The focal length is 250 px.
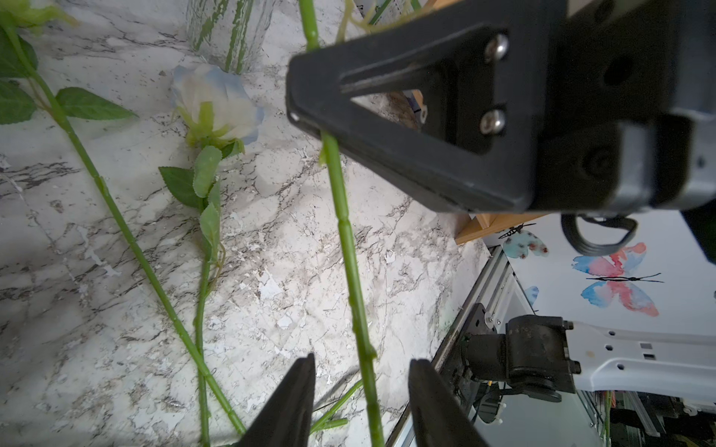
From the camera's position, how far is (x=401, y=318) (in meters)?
0.36

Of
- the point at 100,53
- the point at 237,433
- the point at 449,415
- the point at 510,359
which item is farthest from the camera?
the point at 510,359

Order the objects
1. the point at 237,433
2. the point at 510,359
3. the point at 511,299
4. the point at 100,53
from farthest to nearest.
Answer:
the point at 511,299, the point at 510,359, the point at 100,53, the point at 237,433

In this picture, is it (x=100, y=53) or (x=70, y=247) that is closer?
(x=70, y=247)

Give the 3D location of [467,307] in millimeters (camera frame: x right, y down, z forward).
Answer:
(196, 139, 467)

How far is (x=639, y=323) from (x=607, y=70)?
723 millimetres

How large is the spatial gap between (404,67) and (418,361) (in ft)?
0.30

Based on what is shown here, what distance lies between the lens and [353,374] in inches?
11.59

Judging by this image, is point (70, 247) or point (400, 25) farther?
point (70, 247)

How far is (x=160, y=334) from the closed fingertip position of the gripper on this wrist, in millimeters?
199

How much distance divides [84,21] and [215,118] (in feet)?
0.52

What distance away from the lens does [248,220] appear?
27.5 centimetres

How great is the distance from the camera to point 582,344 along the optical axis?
282 mm

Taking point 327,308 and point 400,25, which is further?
point 327,308

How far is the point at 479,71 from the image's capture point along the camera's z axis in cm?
7.3

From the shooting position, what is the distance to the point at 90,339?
0.595ft

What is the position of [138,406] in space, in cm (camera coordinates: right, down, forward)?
(-16.4, 12.4, 18.5)

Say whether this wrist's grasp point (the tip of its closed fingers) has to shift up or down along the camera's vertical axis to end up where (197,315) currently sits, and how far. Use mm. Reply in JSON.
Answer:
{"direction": "down", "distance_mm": 22}

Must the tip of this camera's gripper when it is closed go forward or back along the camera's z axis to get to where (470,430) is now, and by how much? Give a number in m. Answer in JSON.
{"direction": "back", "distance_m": 0.034}

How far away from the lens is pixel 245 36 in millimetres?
281

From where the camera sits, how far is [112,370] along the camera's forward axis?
18.3cm

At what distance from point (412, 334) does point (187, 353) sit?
277 millimetres

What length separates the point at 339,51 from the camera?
0.215 feet

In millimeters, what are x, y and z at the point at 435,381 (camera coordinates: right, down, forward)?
(24, 46, 80)

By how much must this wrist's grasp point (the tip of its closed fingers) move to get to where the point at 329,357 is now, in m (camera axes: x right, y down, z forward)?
(-0.036, 0.087, 0.188)

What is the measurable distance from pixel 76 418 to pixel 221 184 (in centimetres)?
19.6

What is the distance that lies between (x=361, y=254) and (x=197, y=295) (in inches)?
7.80
